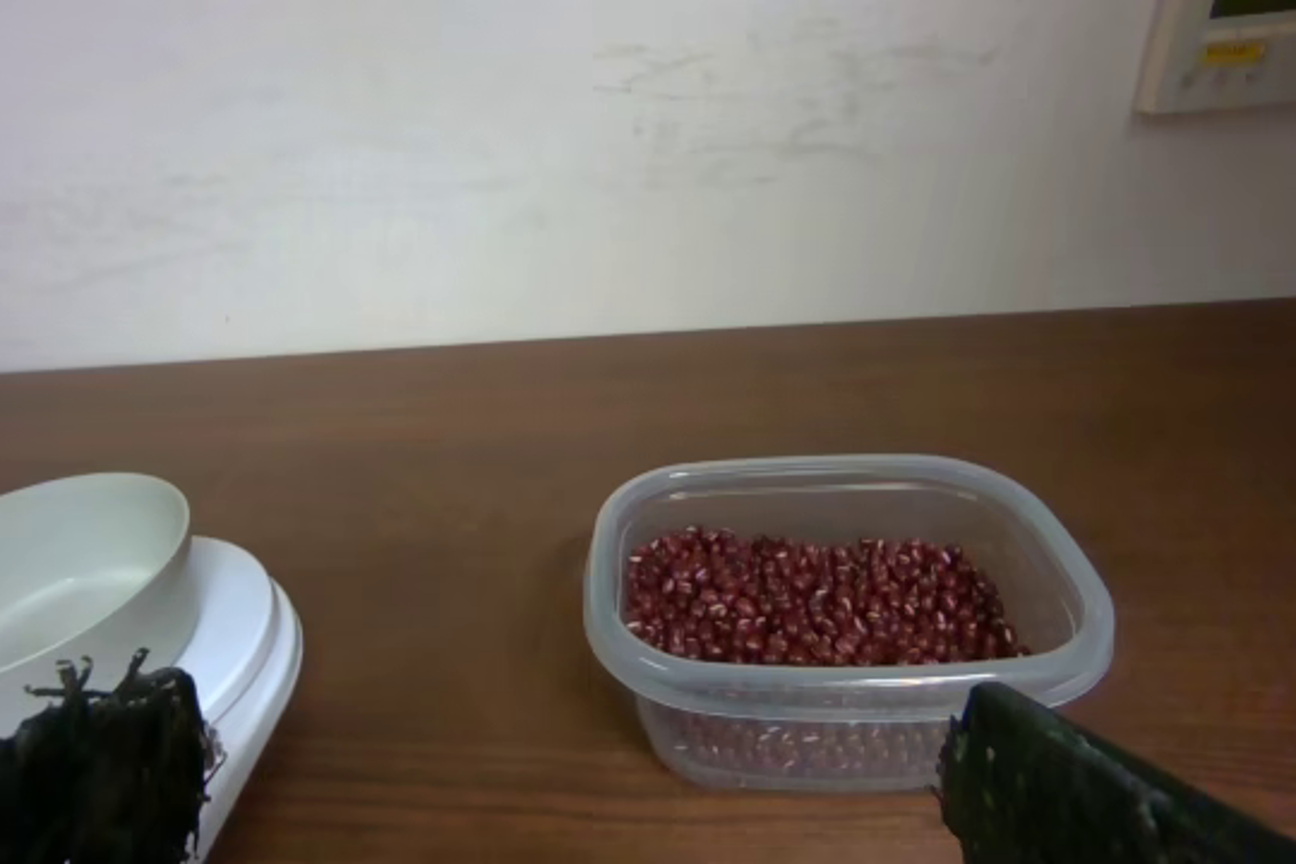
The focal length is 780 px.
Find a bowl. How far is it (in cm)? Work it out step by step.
Position in the image: (762, 728)
Edges: (584, 624), (1112, 624)
Apparent span = 1112 - 584 = 528 px
Real span ≈ 15.7 cm
Distance from the camera = focal length * real span / apparent span = 780 * 15.7 / 528 = 23.2 cm
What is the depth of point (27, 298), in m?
0.639
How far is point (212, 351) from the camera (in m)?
0.653
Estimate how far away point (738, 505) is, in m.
0.311
